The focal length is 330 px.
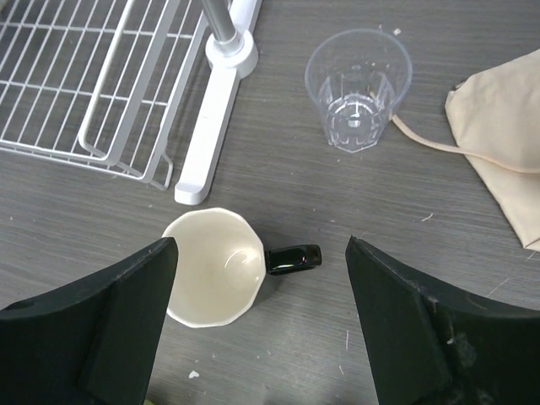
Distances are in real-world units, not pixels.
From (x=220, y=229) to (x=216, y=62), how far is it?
20.6 cm

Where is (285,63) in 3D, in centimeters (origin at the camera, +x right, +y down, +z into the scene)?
(2.3, -16.6, 38.4)

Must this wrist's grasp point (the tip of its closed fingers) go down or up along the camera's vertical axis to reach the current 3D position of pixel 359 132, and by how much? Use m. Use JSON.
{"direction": "up", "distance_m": 0.083}

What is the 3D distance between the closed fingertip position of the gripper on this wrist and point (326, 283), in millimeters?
187

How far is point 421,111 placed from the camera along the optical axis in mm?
337

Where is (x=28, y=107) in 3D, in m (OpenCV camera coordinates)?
(-0.328, -0.137, 0.454)

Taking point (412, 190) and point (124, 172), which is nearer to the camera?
point (412, 190)

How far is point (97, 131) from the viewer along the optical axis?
41.8 centimetres

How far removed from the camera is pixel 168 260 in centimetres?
13.7

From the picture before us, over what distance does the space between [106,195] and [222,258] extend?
17.8 centimetres

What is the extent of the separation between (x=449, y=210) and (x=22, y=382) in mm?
332

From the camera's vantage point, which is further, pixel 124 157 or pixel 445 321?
pixel 124 157

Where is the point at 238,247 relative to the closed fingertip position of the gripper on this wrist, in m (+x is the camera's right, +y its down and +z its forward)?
(-0.024, 0.022, 0.169)

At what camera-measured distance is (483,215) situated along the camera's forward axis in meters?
0.302

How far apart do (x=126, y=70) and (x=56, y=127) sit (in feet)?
0.395

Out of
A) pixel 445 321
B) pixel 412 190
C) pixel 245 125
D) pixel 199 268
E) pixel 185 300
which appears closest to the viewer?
pixel 445 321

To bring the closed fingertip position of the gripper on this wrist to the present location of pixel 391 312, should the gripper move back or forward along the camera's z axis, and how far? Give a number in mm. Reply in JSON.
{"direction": "back", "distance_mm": 51}

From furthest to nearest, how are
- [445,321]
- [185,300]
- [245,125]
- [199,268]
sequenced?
[245,125]
[199,268]
[185,300]
[445,321]

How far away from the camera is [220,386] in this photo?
31.6cm

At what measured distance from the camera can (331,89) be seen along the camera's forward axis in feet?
1.068

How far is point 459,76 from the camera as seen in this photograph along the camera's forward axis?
1.106 ft

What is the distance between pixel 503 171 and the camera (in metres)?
0.300

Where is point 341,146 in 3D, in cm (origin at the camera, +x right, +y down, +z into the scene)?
(7.7, -6.1, 33.6)

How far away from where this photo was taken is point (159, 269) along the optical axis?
126 mm

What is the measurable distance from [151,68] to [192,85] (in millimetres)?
112

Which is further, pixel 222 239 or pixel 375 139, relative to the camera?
pixel 375 139
